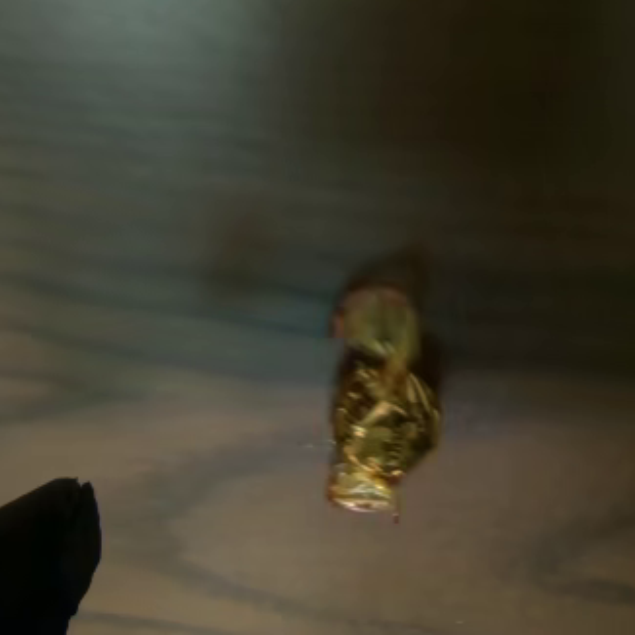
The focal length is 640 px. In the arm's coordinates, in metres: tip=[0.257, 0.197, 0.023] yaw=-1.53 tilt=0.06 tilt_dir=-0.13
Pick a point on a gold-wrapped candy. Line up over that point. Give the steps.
Gold-wrapped candy: pixel (387, 411)
Spot straight below the gripper: (405, 370)
Gap right in the image ≈ -0.003 m
Gap up in the image ≈ -0.008 m
Image right, in the arm's axes = (cos(yaw), sin(yaw)) = (cos(-1.53), sin(-1.53)) = (0.041, -0.999)
Image up, in the arm's axes = (-sin(yaw), cos(yaw)) = (0.999, 0.041)
Move = gap right × image right + gap up × image up = -0.003 × (0.041, -0.999) + (-0.008) × (0.999, 0.041) = (-0.008, 0.003) m
Target = tip + move = (0.257, 0.197) + (-0.008, 0.003) = (0.249, 0.200) m
Length of the move = √((-0.008)² + 0.003²) = 0.009 m
Lined up to begin with (within 0.02 m)? 0.009 < 0.02, so yes
